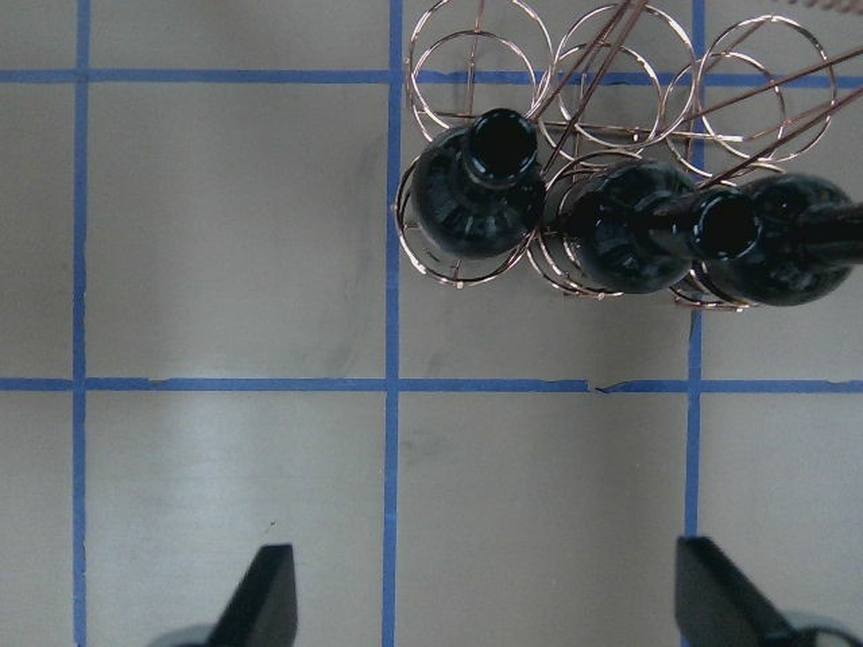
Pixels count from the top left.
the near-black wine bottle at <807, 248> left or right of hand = right
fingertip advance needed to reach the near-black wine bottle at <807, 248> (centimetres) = 14.5
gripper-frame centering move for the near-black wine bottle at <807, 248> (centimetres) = 16.6 right and 8.1 up
